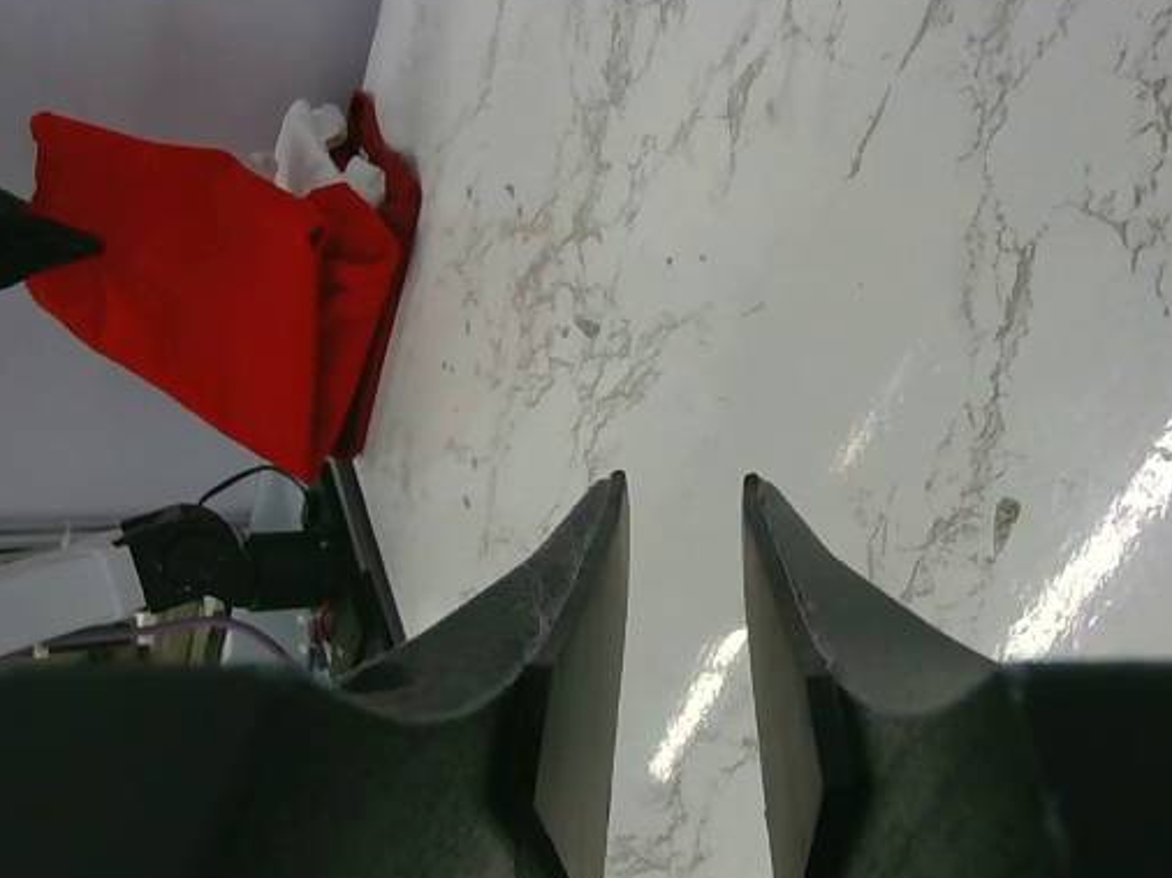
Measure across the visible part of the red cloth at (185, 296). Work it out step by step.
Physical size: about 18.4 cm
Opposite edges: (160, 386), (228, 152)
Size in pixels = sqrt((228 - 160)^2 + (386 - 152)^2) = 244 px
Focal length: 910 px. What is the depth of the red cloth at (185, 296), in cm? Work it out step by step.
Depth = focal length * physical size / size in pixels = 910 * 18.4 / 244 = 68.6 cm
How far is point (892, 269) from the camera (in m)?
0.276
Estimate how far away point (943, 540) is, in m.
0.255
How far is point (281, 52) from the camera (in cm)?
77.9
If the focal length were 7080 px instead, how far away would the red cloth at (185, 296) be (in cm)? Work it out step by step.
Depth = focal length * physical size / size in pixels = 7080 * 18.4 / 244 = 533.9 cm
